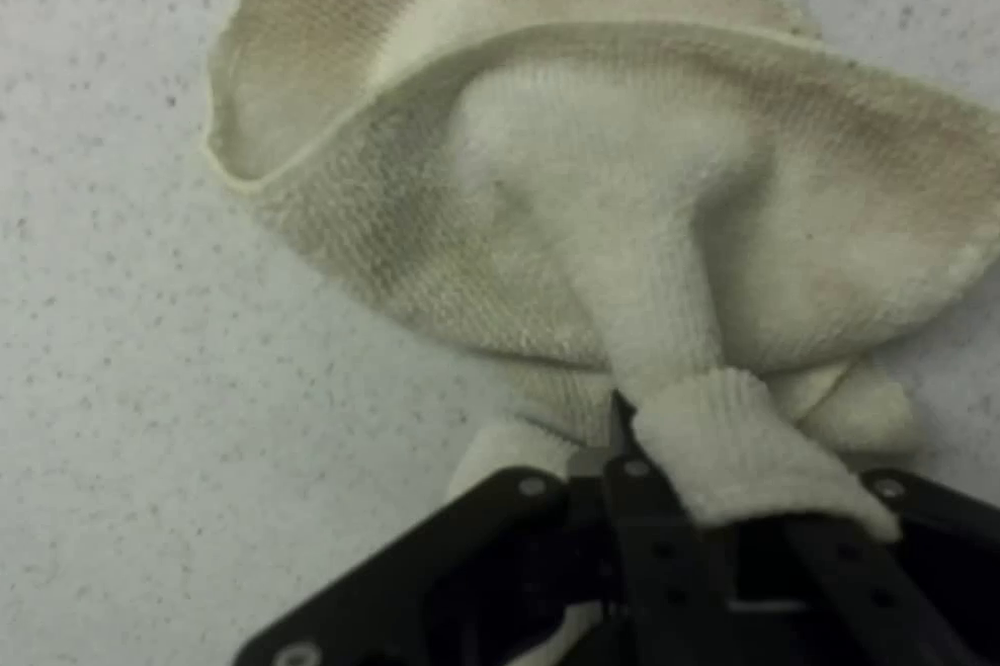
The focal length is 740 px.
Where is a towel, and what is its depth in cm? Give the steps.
Location: (647, 199)
Endpoints: (255, 211), (983, 270)
Span in the image = √((983 − 255)² + (270 − 211)²) = 730 px
Real span ≈ 15.8 cm
Distance from the camera = focal length × real span ÷ span in the image = 740 × 15.8 ÷ 730 = 16.0 cm
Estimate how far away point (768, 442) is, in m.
0.130
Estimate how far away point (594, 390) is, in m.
0.182
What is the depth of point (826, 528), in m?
0.102
